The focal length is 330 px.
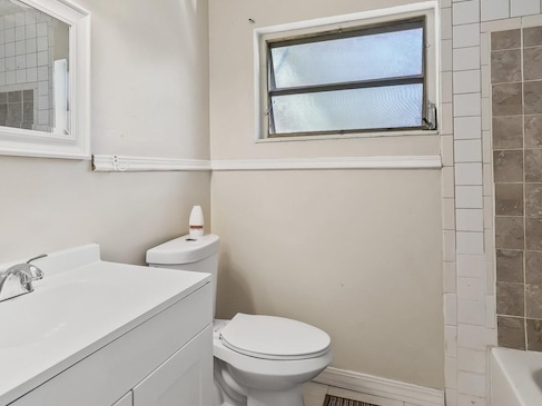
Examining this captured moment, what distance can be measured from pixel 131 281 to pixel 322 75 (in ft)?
4.87

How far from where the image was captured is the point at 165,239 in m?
1.59

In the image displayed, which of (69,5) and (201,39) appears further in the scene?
(201,39)

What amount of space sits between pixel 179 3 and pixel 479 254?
1.91 meters

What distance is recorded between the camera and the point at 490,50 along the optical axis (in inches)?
58.2

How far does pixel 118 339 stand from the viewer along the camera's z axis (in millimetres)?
706

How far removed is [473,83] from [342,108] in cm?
62

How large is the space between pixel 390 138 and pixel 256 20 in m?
1.01

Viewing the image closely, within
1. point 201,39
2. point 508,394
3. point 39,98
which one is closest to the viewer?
point 39,98

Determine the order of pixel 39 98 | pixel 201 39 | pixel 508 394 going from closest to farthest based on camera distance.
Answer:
pixel 39 98, pixel 508 394, pixel 201 39

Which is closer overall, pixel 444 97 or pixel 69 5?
pixel 69 5

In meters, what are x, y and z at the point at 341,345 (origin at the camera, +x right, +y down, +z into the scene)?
(0.36, 0.74, 1.80)

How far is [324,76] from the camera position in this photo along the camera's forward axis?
1.86 meters

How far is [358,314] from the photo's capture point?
5.77 ft

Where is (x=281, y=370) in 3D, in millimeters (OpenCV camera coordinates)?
(35, 622, 1286)

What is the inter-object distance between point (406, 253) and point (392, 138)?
22.4 inches

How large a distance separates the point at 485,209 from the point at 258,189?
1.11 meters

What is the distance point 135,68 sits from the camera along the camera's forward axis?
4.52ft

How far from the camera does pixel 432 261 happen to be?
1636 mm

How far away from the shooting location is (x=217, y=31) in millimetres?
1922

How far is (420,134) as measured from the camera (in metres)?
1.62

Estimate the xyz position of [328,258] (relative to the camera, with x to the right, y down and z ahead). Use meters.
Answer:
(0.30, 0.29, 1.79)

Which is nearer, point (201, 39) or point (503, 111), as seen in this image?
point (503, 111)
